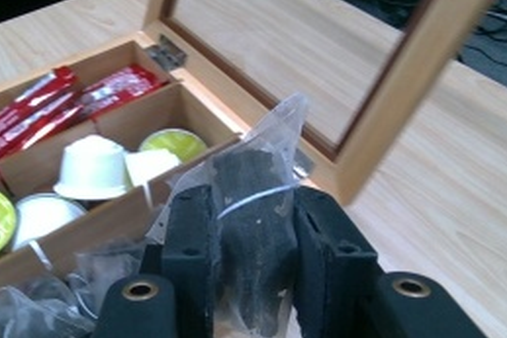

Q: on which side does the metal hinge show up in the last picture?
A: left
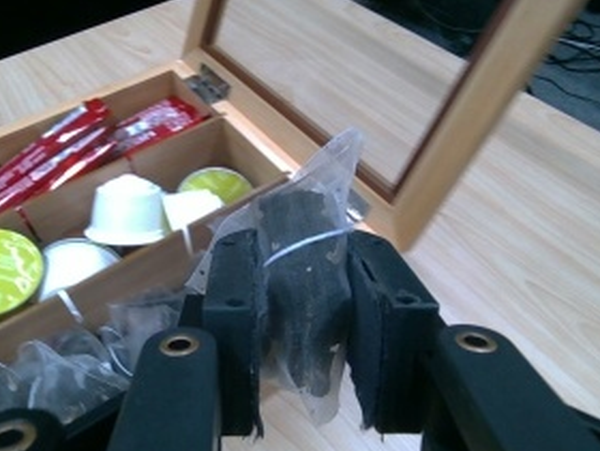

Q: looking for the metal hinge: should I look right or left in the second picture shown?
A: left
